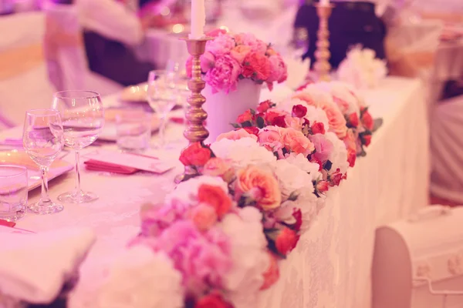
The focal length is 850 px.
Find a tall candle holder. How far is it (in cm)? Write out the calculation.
Location: (195, 100)
Opposite edges: (190, 174), (198, 38)
Size in pixels = sqrt((198 - 190)^2 + (174 - 38)^2) = 136 px
Actual size ≈ 25.8 cm
Depth = focal length * actual size / size in pixels = 850 * 25.8 / 136 = 161.2 cm
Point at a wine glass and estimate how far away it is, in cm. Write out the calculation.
Location: (79, 131)
Opposite edges: (78, 202), (79, 91)
Size in pixels = sqrt((79 - 78)^2 + (202 - 91)^2) = 111 px
Actual size ≈ 20.7 cm
Depth = focal length * actual size / size in pixels = 850 * 20.7 / 111 = 158.5 cm
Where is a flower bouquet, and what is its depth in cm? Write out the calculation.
Location: (235, 76)
Opposite edges: (210, 138), (255, 37)
Size in pixels = sqrt((255 - 210)^2 + (138 - 37)^2) = 111 px
Actual size ≈ 22.4 cm
Depth = focal length * actual size / size in pixels = 850 * 22.4 / 111 = 171.5 cm
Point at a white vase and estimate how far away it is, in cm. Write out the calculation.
Location: (228, 106)
Opposite edges: (206, 126), (256, 83)
Size in pixels = sqrt((256 - 206)^2 + (126 - 83)^2) = 66 px
Actual size ≈ 13.8 cm
Depth = focal length * actual size / size in pixels = 850 * 13.8 / 66 = 177.7 cm
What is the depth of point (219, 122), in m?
1.777
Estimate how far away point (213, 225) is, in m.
1.251
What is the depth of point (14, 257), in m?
1.200
